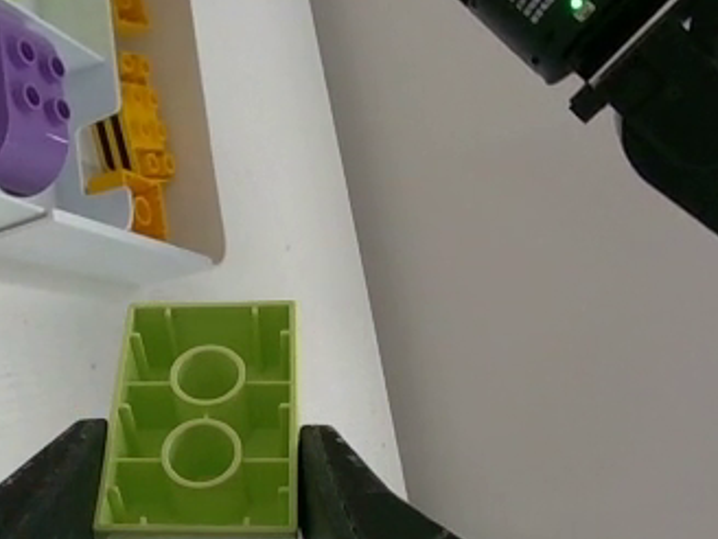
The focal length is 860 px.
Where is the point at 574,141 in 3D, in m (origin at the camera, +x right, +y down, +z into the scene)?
(0.183, -0.108, 0.778)

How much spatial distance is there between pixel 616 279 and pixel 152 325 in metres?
0.657

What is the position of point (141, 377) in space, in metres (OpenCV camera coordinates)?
(-0.040, 0.020, 0.152)

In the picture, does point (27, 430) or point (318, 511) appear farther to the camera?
point (27, 430)

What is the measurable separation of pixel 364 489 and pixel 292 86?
24.49 inches

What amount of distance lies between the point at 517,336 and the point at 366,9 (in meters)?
0.338

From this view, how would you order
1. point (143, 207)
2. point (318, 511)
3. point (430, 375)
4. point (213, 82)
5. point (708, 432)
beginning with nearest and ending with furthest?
point (318, 511), point (143, 207), point (213, 82), point (708, 432), point (430, 375)

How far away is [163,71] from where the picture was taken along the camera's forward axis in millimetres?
422

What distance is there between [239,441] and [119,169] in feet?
0.876

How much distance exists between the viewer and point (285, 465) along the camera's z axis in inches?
5.30

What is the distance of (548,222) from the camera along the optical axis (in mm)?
780

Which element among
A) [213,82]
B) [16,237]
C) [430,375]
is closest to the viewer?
[16,237]

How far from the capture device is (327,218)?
28.18 inches

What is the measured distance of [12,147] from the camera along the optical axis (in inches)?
10.91

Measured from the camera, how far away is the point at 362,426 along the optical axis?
0.682 m

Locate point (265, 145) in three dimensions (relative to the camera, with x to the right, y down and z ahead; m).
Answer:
(-0.067, -0.087, 0.617)

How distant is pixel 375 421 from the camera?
721 millimetres

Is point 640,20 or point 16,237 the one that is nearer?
point 16,237

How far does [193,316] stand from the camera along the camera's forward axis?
156 mm

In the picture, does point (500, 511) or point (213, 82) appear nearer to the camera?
point (213, 82)

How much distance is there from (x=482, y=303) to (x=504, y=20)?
454mm

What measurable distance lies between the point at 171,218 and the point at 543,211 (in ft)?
1.472

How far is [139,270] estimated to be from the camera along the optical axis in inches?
14.58
